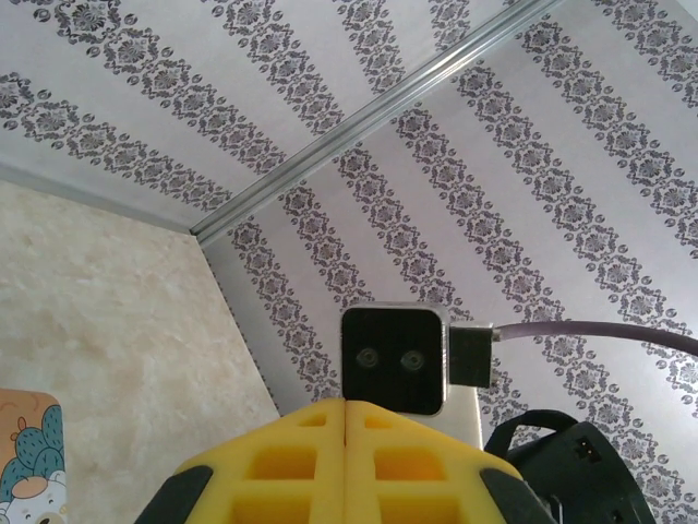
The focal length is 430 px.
Which is at a greater distance from the camera, the spot at <466, 483> or the spot at <447, 412>? Return JSON. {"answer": "spot at <447, 412>"}
Find which of the spot at <630, 305> and the spot at <303, 234> lies farther from the camera. Return JSON. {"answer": "spot at <303, 234>"}
How far away does the spot at <641, 243> sit from the point where this was shot? Measure in inches. Return JSON. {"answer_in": 27.2}
What is the depth value of the spot at <143, 302>? Measure in inches. Return JSON. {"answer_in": 23.3}
The spot at <638, 209> — depth? Measure in inches. Return JSON. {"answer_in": 27.5}
